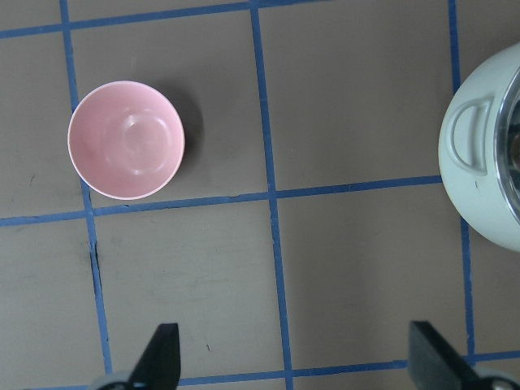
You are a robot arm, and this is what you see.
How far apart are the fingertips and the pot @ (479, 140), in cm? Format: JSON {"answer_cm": 31.4}
